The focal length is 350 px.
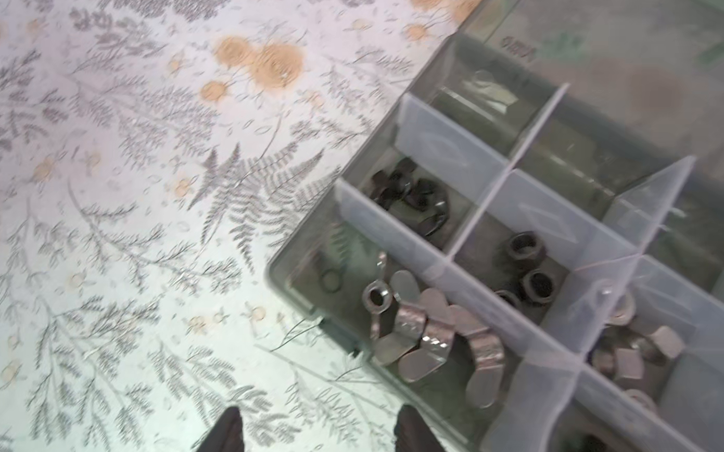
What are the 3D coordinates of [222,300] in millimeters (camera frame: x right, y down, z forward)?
(-97, 48, 231)

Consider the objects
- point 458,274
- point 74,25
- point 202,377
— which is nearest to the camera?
point 458,274

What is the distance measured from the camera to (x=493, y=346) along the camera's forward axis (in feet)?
0.703

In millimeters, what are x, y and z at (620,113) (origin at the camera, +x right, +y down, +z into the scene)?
(189, -78, 286)

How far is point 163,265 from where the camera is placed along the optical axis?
235 millimetres

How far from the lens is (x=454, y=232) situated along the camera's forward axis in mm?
250

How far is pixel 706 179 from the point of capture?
21.7 centimetres

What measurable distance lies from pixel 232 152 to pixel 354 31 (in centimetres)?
14.2

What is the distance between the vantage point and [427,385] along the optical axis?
0.730 feet

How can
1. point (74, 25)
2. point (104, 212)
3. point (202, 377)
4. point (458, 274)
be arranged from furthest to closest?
point (74, 25)
point (104, 212)
point (202, 377)
point (458, 274)

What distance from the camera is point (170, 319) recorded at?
0.739 ft

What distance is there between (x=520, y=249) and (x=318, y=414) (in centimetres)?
16.3

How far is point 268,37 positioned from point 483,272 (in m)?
0.247

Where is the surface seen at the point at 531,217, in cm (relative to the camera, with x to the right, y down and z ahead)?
(10.0, -0.5, 22.6)

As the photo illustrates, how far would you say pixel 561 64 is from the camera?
0.296 meters

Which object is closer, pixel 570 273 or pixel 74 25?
pixel 570 273

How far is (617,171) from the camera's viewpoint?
249 mm

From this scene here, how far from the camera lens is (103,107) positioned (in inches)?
10.56

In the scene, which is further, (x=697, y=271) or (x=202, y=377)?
(x=697, y=271)

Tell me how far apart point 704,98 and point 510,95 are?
158mm

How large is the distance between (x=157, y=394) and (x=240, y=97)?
0.214 meters

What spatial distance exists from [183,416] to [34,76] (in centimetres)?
29.9

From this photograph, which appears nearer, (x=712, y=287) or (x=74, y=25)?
(x=712, y=287)
